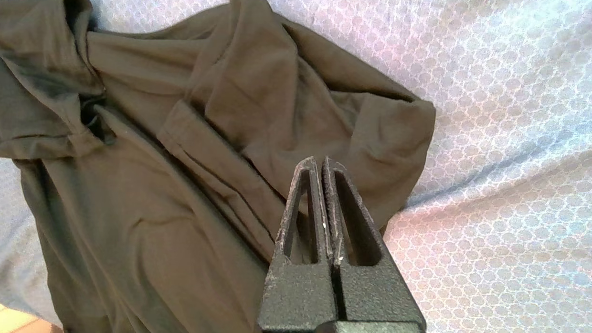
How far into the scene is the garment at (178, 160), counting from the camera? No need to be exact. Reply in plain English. 259 millimeters.
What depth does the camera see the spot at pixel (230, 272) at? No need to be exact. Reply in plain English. It's 239 millimeters away.
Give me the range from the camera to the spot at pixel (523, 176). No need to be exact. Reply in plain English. It's 172 millimeters away.
